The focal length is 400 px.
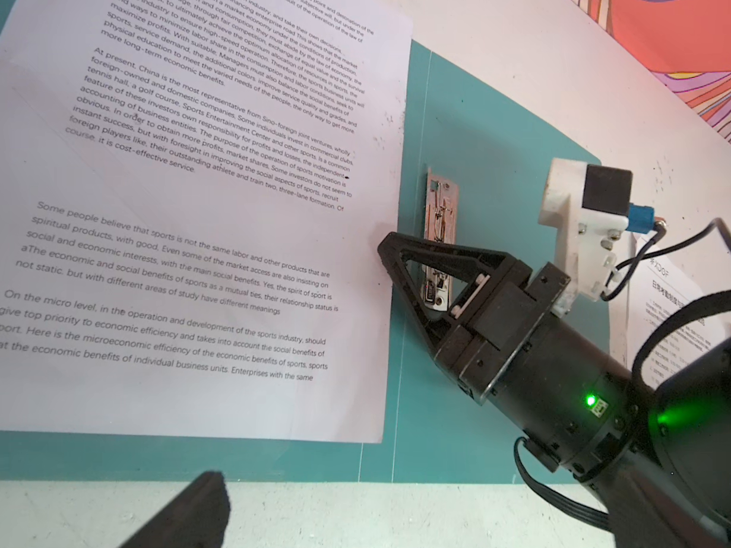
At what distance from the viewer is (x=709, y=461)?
0.121 meters

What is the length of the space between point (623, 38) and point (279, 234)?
60.1 cm

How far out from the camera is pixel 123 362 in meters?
0.195

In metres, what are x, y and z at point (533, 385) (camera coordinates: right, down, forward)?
(0.081, 0.050, 0.182)

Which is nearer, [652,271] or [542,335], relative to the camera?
[542,335]

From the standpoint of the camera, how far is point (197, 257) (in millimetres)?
218

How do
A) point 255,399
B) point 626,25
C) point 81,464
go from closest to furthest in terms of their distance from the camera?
point 81,464, point 255,399, point 626,25

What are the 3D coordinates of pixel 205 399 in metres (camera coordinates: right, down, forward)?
(-0.077, 0.057, 0.206)

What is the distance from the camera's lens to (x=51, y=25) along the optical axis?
0.693 feet

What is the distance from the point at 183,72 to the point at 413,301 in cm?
17.5

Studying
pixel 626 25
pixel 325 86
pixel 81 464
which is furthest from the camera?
pixel 626 25

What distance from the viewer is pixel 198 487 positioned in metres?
0.090

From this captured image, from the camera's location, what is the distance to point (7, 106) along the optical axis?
0.197 m

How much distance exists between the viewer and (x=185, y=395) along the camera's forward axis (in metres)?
0.203

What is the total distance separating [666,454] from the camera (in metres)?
0.138

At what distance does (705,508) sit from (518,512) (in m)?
0.168

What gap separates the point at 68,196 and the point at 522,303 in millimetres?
217

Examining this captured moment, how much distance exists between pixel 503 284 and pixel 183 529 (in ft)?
0.525

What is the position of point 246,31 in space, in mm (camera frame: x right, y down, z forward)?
(-72, -141, 257)

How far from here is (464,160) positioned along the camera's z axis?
322mm

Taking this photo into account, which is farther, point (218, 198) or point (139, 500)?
point (218, 198)

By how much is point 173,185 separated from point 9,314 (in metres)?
0.084
